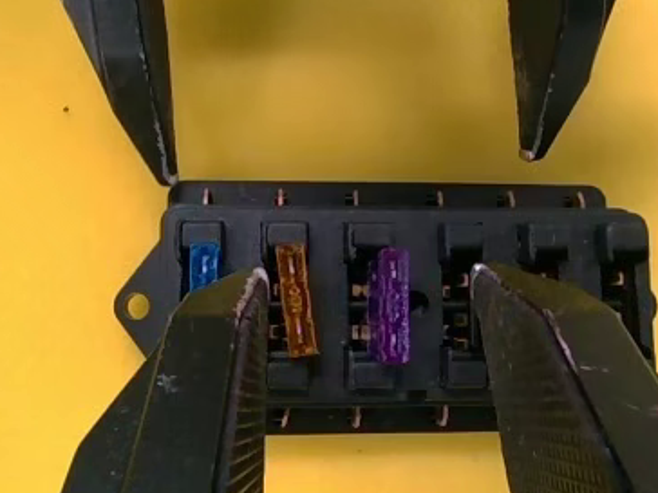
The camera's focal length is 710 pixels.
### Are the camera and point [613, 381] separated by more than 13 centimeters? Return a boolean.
false

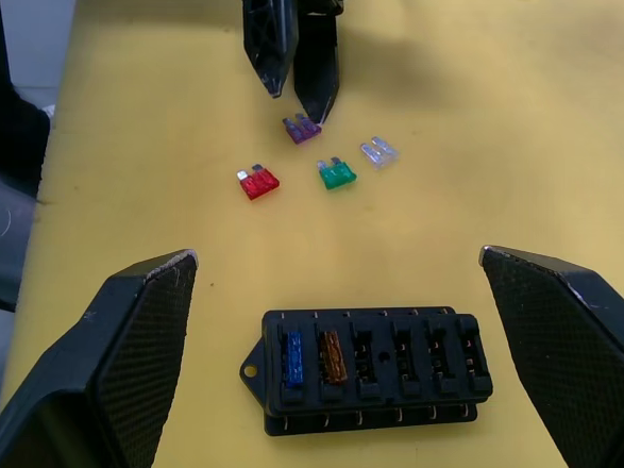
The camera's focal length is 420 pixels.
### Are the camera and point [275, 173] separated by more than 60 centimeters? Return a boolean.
false

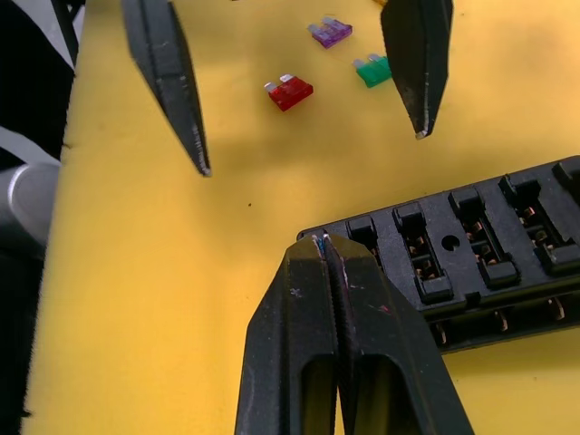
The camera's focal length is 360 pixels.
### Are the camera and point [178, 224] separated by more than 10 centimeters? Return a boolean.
true

